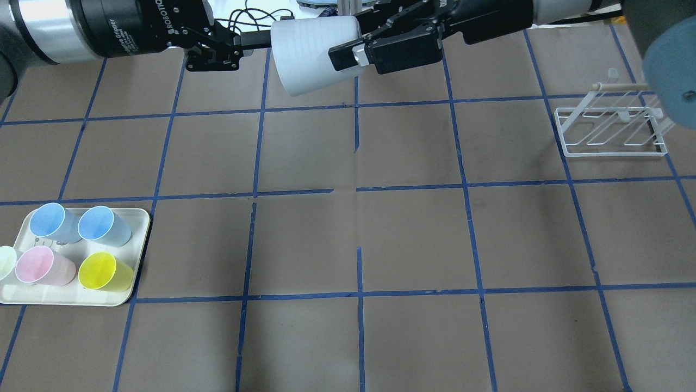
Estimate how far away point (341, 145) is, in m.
0.939
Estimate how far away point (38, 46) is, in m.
0.348
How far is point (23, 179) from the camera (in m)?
0.949
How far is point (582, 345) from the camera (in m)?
0.724
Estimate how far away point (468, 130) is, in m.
0.936
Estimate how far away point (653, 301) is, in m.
0.748
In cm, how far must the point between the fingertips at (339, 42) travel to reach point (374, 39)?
6.6
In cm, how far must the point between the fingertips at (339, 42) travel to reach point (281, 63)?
6.7
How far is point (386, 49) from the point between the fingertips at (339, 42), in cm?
9.0
